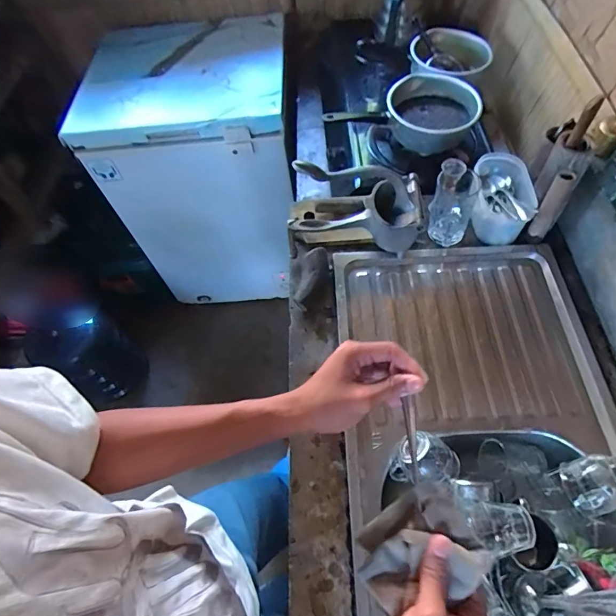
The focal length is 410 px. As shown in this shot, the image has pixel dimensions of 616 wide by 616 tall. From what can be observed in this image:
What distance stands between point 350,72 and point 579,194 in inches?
29.42

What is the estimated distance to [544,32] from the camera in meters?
0.910

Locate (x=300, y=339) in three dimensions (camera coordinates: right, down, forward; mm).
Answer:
(-13, 54, 695)

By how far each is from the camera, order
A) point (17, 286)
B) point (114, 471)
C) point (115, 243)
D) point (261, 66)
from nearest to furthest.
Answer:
point (114, 471), point (261, 66), point (17, 286), point (115, 243)

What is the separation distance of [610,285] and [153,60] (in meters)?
1.431

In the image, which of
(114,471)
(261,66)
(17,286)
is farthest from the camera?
(17,286)

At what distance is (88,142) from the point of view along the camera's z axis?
1.142m

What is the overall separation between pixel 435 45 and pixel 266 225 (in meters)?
0.707

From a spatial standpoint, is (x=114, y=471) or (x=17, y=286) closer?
(x=114, y=471)

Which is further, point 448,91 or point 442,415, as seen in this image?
point 448,91

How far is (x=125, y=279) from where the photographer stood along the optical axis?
1.682 metres

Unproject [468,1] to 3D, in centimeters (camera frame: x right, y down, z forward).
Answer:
(48.3, -91.9, 124.1)

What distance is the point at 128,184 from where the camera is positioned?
1290mm

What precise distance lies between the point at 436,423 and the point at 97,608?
0.476 m

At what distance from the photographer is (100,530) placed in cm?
27.6

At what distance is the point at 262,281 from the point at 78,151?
74.4 centimetres

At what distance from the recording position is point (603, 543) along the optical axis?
1.657 ft

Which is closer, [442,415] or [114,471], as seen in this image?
[114,471]

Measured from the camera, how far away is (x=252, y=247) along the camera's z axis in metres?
1.515

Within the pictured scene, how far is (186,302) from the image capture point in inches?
69.96

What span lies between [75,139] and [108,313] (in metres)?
0.743

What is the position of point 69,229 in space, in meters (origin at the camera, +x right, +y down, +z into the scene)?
(-0.886, -0.292, 1.577)

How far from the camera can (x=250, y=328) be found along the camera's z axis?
5.658ft
